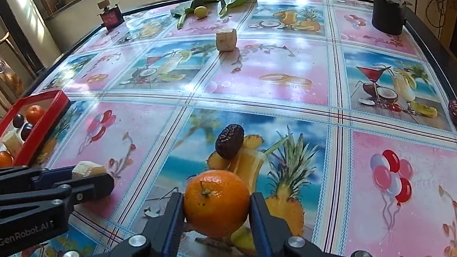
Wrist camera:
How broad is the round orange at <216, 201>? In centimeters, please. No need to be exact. About 3 centimeters across.
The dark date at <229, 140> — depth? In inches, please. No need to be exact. Depth: 6 inches.
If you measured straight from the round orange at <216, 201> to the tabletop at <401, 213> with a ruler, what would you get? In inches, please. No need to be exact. About 5 inches apart.
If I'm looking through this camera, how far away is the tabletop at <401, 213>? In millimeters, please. I'd say 108 millimeters.
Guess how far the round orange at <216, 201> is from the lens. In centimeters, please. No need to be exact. Somewhere near 10 centimeters.
